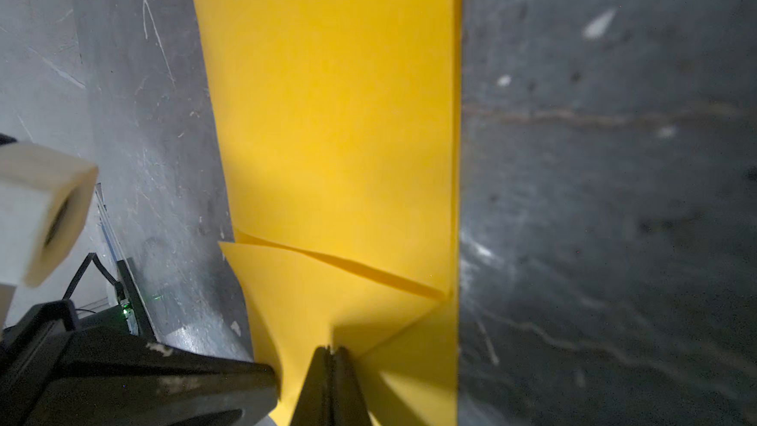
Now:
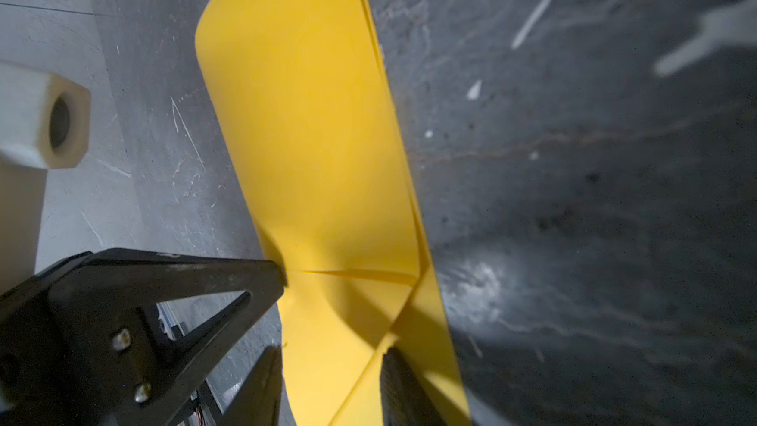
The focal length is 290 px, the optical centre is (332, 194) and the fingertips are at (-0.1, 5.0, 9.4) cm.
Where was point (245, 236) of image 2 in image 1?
[217, 176]
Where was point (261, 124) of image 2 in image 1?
[259, 40]
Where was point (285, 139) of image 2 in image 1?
[289, 63]
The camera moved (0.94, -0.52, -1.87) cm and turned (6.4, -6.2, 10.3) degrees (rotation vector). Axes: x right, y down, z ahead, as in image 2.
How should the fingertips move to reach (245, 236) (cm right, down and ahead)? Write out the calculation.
Match in image 1: (217, 176)
Lens distortion: small, but non-square pixels can throw off triangulation
Depth by eye ≈ 16.6 cm
Right of the camera ≈ -4.9 cm
Down from the camera ≈ 2.2 cm
Offset = (right, down, depth) - fingertips = (-4.9, 2.2, 16.6) - (-0.1, 5.0, 9.4) = (-4.8, -2.8, 7.2) cm
If I closed now, would that point be between the fingertips? no
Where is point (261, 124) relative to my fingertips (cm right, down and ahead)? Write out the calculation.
Match in image 1: (259, 40)
Lens distortion: small
Corrected for the turn = (259, 40) rotated by (-6.4, 6.2, -10.3) degrees = (273, 94)
Shift in y = 94 - 124 = -30 px
Pixels from centre = 94 - 194 = -100 px
Depth = (focal length * move down - pixels from centre * move ahead) / shift = (290 * (-0.52) - (-100) * (-1.87)) / (-30) = (-150.8 - 187) / (-30) = -337.8 / (-30) = 11.3 cm
Right of the camera = (x - centre x) * depth / focal length = (261 - 332) * 11.3 / 290 = -2.8 cm
Down from the camera = (y - centre y) * depth / focal length = (124 - 194) * 11.3 / 290 = -2.7 cm
Offset = (right, down, depth) - fingertips = (-2.8, -2.7, 11.3) - (-0.1, 5.0, 9.4) = (-2.7, -7.7, 1.9) cm
If I closed now, would that point be between the fingertips? no
